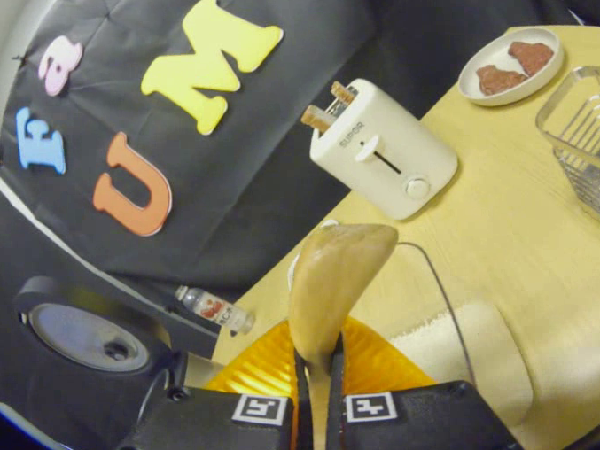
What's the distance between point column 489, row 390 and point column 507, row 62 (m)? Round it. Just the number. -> 0.51
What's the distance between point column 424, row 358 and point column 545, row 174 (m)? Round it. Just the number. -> 0.23
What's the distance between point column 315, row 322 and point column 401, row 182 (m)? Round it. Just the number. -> 0.27
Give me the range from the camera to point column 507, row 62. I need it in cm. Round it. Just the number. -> 30
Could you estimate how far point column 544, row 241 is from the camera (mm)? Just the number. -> 170
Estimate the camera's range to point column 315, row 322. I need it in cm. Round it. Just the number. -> 9
